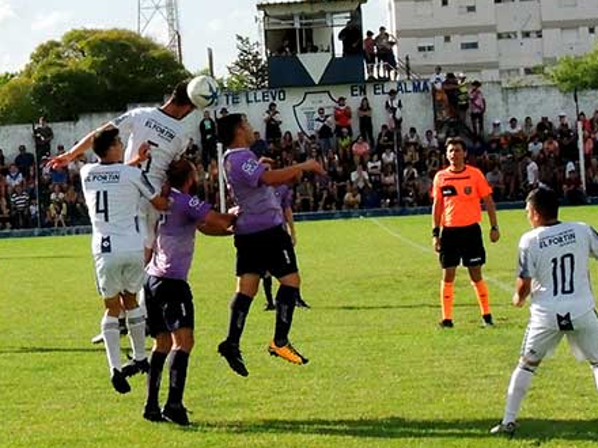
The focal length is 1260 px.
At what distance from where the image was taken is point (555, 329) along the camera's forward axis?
26.2 ft

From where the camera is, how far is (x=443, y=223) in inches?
558

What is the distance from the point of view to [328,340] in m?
13.2

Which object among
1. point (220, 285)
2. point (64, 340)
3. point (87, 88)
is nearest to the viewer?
point (64, 340)

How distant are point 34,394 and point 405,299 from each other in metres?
7.49

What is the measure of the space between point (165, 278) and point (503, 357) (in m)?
3.72

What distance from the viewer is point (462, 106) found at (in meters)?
44.7

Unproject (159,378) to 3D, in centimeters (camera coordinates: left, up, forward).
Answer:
(102, -112, 914)

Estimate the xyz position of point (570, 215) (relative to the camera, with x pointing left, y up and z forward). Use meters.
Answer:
(-7.33, 0.24, 34.24)

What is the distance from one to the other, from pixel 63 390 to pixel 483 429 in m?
3.93

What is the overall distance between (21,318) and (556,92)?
111 feet

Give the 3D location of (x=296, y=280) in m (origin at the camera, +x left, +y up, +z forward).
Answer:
(0.02, -0.46, 10.23)

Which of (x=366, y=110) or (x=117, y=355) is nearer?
(x=117, y=355)

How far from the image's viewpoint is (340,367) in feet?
37.1

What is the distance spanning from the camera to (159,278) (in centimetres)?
908

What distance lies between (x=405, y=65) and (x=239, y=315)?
136 ft

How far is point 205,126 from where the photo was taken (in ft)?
137

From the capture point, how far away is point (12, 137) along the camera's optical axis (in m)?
45.7

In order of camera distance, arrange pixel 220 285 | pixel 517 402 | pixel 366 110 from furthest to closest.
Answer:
pixel 366 110
pixel 220 285
pixel 517 402

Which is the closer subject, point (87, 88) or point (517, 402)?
point (517, 402)

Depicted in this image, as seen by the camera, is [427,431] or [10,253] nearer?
[427,431]

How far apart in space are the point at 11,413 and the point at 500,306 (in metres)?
7.68

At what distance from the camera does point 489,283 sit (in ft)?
61.2
